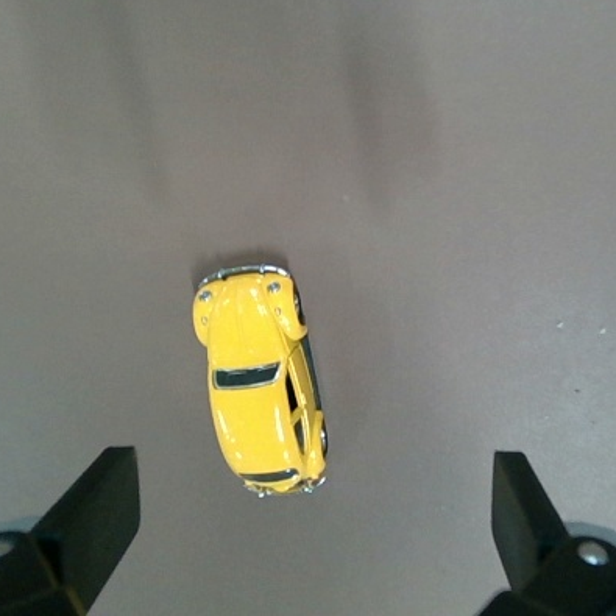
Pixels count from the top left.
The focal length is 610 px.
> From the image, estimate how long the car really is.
Roughly 4.2 inches at its longest.
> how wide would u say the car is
About 1.9 inches, judging by the image.
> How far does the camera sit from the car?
The depth is 10.2 inches.
